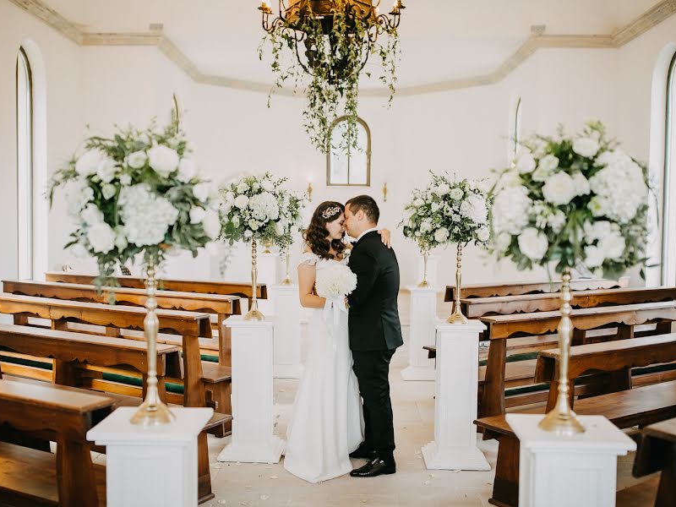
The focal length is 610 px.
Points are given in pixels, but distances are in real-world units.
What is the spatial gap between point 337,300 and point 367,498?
1.18 metres

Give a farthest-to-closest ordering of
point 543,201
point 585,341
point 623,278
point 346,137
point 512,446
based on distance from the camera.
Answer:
point 623,278 > point 346,137 > point 585,341 > point 512,446 > point 543,201

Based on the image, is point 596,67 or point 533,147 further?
point 596,67

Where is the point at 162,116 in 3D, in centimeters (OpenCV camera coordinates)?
(-281, -220, 989)

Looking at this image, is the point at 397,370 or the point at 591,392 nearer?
the point at 591,392

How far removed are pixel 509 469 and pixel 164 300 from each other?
314 centimetres

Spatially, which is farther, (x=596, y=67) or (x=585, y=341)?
(x=596, y=67)

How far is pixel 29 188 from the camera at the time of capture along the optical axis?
8.26m

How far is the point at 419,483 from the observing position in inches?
150

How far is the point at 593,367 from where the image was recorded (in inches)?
131

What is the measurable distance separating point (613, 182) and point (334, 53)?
3115 millimetres

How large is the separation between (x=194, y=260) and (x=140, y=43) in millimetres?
3638

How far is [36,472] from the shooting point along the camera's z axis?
302cm

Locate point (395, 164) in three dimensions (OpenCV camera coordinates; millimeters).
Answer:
(1259, -1937, 13309)

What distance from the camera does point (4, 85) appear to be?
7206mm

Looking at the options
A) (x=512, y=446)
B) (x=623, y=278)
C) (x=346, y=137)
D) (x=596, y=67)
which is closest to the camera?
(x=512, y=446)

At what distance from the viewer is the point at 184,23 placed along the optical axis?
9274 mm

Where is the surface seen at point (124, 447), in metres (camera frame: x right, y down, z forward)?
(-0.79, 0.72, 2.28)

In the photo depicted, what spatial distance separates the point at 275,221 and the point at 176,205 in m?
2.33

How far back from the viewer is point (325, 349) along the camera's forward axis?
12.7 ft

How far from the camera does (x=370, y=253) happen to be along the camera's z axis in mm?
3716

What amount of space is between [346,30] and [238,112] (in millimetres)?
8355

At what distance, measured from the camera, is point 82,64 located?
30.4 feet
